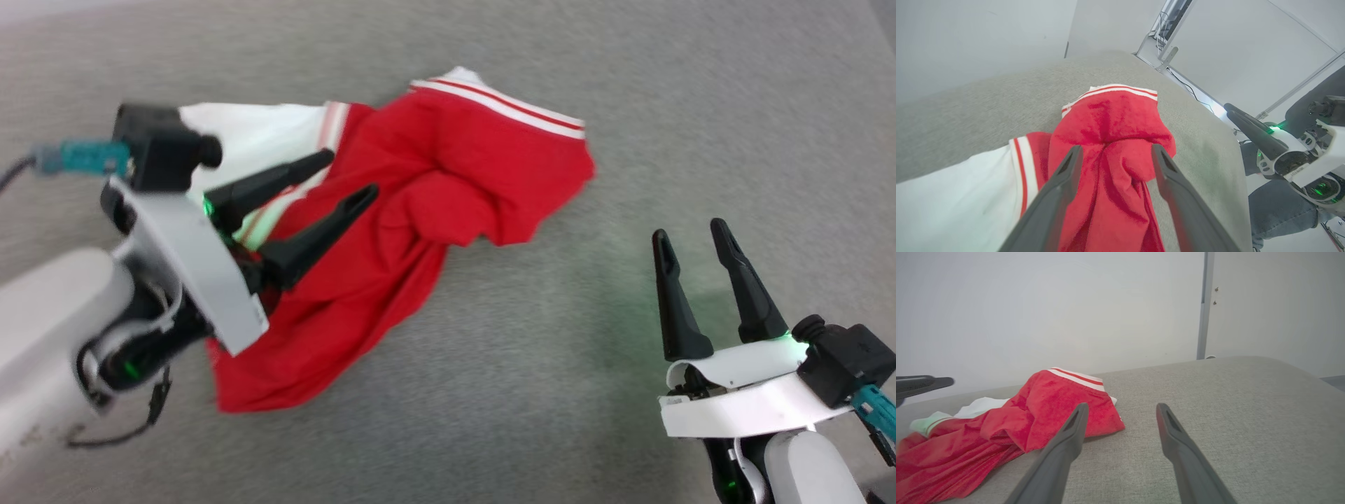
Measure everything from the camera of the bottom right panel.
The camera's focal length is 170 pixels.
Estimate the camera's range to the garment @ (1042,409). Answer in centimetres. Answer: 18.4 cm
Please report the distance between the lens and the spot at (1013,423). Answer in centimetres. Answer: 18.6 cm
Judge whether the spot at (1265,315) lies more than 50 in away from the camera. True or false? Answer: false
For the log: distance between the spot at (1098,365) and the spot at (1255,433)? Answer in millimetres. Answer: 451 mm
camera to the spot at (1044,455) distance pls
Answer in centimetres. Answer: 7.2 cm
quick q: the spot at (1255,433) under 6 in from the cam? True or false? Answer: false
